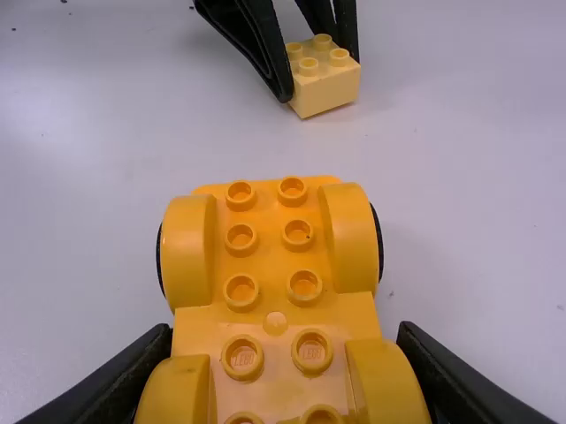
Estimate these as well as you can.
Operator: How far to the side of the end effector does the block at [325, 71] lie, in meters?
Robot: right: 0.018 m
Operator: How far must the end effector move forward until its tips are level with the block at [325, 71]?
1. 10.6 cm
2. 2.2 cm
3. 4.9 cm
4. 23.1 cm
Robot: 1
